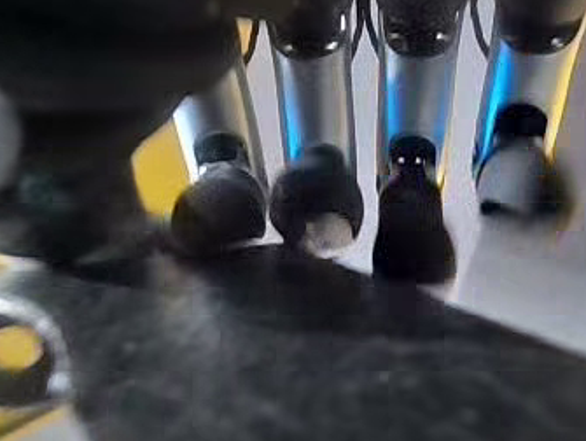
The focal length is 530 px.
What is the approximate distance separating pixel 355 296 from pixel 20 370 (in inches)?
2.48

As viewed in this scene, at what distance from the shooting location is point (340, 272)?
79 millimetres

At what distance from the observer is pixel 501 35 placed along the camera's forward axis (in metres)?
0.092

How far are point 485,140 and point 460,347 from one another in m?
0.067

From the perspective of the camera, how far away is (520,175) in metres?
0.105

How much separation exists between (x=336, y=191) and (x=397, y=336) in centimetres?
5.4

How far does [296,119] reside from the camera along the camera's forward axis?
0.117 metres

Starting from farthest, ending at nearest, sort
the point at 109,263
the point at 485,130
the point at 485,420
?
the point at 485,130 > the point at 109,263 > the point at 485,420

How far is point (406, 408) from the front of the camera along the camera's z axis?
5.2cm

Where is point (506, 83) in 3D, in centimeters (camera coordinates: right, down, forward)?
(4.2, -2.7, 10.1)

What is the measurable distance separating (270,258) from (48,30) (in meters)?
0.047

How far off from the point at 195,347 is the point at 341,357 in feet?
0.059

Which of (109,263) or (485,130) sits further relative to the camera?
(485,130)

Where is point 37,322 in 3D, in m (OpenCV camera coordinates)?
(-0.032, 0.013, 0.072)

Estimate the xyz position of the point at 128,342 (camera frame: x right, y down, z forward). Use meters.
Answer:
(-0.020, 0.015, 0.067)

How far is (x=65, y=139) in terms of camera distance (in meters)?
0.059

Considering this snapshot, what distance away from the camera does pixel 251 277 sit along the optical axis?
0.261 feet

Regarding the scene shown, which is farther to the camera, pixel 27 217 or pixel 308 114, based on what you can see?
pixel 308 114

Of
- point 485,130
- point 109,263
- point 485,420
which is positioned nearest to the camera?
point 485,420

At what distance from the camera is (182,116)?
11.8 centimetres

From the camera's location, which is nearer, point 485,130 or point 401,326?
point 401,326

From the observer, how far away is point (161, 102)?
0.056m
